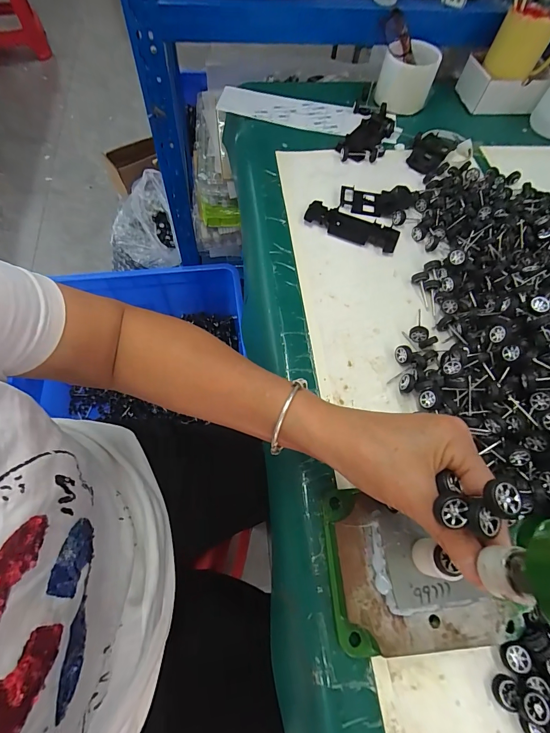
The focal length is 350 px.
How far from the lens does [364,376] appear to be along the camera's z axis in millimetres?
384

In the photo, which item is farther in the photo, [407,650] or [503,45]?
[503,45]

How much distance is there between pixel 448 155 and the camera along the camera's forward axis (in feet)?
1.748

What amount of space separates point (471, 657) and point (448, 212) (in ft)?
1.585

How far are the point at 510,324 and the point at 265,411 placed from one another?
0.269 meters

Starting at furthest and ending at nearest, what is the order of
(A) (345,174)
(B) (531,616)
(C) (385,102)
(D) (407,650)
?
(C) (385,102)
(A) (345,174)
(B) (531,616)
(D) (407,650)

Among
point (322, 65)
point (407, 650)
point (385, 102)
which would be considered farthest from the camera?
point (322, 65)

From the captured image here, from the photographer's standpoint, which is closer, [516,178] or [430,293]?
[430,293]

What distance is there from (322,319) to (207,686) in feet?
1.547

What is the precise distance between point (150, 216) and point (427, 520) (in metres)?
1.210

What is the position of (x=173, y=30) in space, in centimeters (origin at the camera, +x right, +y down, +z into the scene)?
(-16.7, -55.5, 55.2)

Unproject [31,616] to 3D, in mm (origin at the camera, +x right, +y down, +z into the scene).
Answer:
(-129, 132, 193)

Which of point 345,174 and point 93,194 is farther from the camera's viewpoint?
point 93,194

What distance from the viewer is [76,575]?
229 mm

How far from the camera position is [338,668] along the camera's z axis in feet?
0.926

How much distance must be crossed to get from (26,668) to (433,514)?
0.227 meters

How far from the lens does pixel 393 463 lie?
8.58 inches

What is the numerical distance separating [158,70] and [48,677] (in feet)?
2.424

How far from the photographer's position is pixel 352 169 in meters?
0.519

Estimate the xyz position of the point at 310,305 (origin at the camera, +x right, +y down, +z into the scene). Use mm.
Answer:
(43, -74, 417)

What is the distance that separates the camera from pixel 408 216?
478 millimetres

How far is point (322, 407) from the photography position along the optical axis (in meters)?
0.255

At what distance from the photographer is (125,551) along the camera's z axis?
1.089 feet
